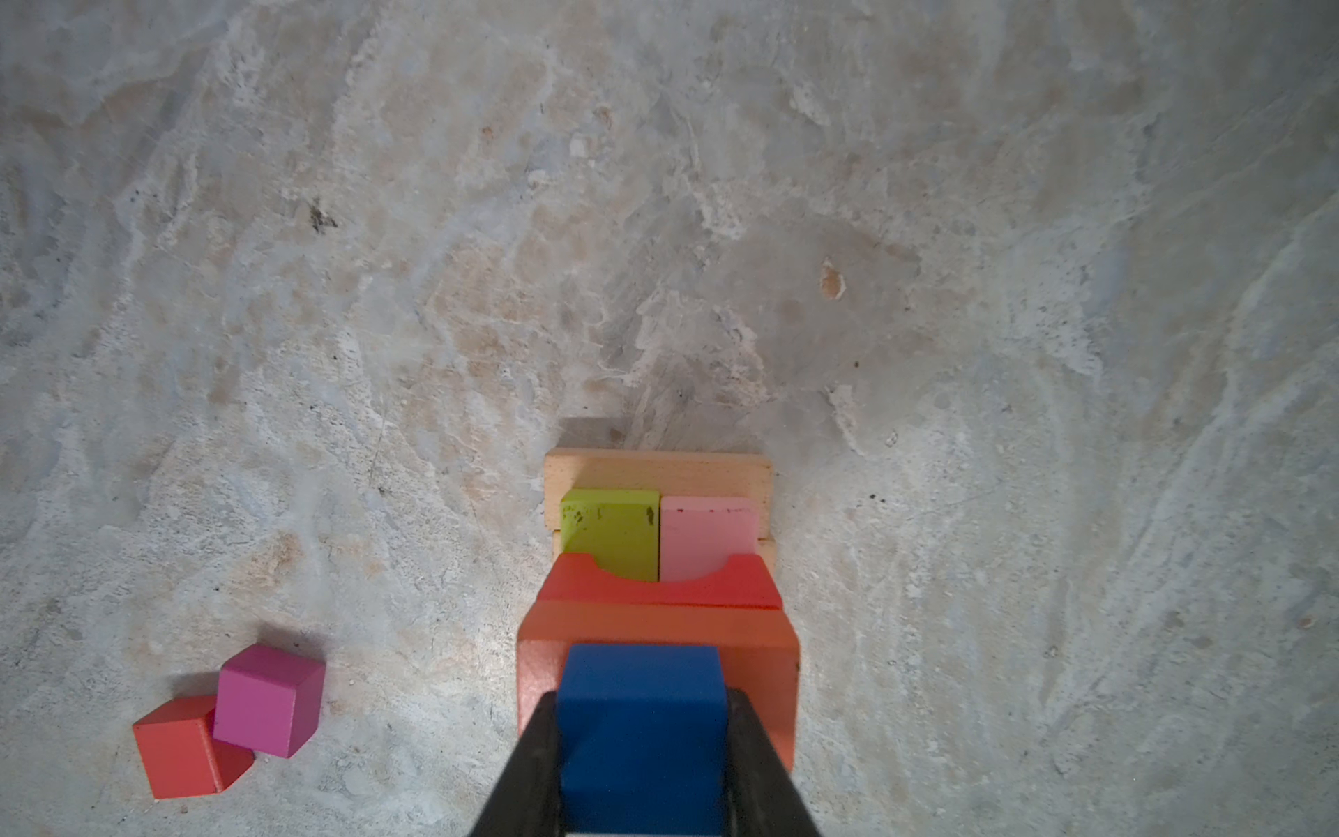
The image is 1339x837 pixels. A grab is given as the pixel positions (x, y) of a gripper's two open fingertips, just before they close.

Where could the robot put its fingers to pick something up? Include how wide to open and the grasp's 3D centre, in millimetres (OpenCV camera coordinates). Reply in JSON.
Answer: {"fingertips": [[151, 708], [341, 714]], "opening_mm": 81, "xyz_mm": [-161, 97, 188]}

